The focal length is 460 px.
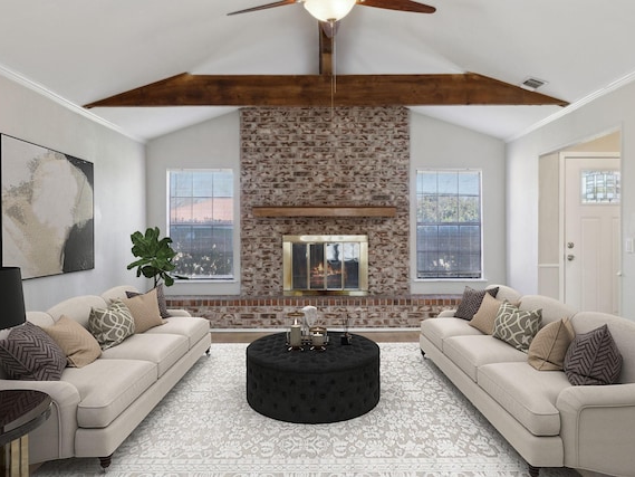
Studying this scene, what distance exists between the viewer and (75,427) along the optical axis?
8.83ft

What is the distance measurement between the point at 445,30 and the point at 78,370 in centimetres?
426

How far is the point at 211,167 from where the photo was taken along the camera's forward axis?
7196mm

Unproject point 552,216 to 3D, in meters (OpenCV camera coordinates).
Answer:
(3.09, -0.29, 5.97)

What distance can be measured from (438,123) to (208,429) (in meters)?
5.66

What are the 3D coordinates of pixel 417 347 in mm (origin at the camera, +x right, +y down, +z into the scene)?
(1214, 1320, 5519)

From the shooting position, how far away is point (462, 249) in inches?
287

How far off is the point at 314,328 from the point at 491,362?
1.51 metres

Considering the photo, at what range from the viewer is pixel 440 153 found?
7164 mm

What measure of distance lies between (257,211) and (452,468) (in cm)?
479

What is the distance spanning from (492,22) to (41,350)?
4.28m

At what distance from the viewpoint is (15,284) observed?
7.28ft

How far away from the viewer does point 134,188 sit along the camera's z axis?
6.73m

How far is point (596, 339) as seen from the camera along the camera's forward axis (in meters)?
2.82

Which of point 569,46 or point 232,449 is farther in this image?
point 569,46

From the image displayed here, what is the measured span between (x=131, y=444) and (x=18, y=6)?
3024 mm

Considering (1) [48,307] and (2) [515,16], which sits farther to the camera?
(1) [48,307]

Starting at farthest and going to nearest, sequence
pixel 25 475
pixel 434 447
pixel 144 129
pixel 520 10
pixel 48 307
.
pixel 144 129 → pixel 48 307 → pixel 520 10 → pixel 434 447 → pixel 25 475

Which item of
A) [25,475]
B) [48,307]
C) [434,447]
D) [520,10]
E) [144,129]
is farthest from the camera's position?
[144,129]

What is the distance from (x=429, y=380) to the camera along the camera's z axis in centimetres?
431

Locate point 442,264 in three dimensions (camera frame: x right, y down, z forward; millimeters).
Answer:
(1989, 408, 7261)

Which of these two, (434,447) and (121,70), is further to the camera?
(121,70)

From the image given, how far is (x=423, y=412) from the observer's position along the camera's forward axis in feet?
11.7
